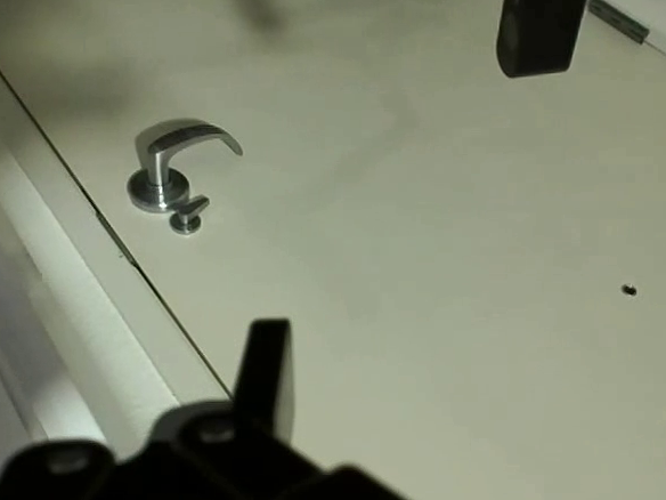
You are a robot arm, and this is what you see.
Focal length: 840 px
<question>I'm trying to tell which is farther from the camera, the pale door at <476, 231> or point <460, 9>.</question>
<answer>The farther one is point <460, 9>.</answer>
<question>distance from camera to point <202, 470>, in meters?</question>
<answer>It's roughly 0.107 m from the lens.</answer>
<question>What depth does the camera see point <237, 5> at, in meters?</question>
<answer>The camera is 1.344 m from point <237, 5>.</answer>
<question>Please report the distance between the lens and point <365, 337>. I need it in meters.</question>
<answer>That's 0.881 m.</answer>
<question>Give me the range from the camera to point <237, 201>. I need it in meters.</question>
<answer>1.012 m from the camera.</answer>
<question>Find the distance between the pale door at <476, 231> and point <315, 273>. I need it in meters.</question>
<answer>Looks like 0.216 m.</answer>
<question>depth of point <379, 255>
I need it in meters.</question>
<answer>0.973 m, roughly.</answer>
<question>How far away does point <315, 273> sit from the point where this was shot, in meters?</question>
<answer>Looks like 0.942 m.</answer>
